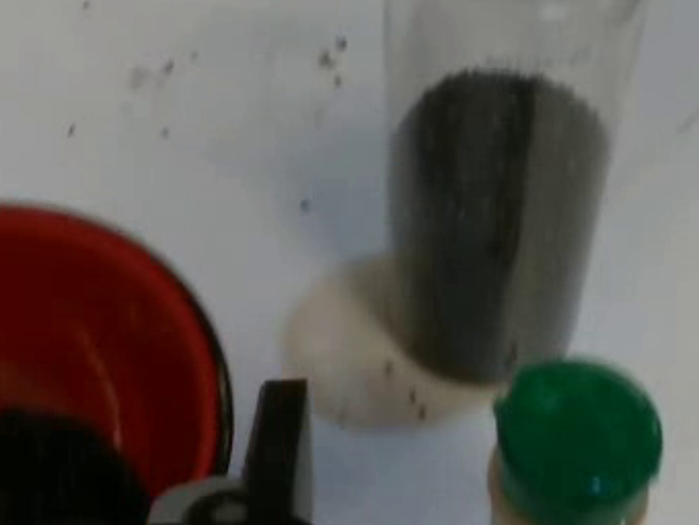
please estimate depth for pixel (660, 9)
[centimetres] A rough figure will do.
Around 50 centimetres.

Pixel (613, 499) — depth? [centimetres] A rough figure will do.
Around 27 centimetres.

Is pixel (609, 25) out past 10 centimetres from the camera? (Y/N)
Y.

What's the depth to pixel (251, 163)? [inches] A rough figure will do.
Around 18 inches.

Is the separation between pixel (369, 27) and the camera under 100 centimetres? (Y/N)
Y.

